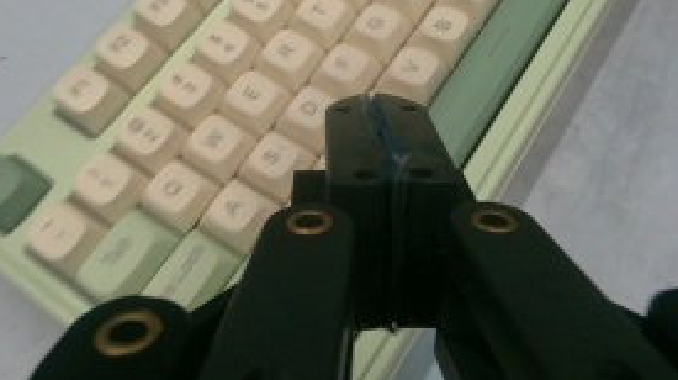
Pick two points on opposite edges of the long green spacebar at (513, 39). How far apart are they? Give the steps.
Physical size ≈ 1.8 cm
Edge pixels: (486, 22), (534, 52)
Size in the image = √((534 − 486)² + (52 − 22)²) = 57 px
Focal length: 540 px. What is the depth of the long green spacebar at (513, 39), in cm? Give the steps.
Depth = focal length × physical size ÷ size in the image = 540 × 1.8 ÷ 57 = 17.1 cm
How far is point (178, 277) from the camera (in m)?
0.144
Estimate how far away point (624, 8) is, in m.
0.201
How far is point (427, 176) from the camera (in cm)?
8.7
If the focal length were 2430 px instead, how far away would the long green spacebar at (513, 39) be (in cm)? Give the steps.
Depth = focal length × physical size ÷ size in the image = 2430 × 1.8 ÷ 57 = 76.7 cm
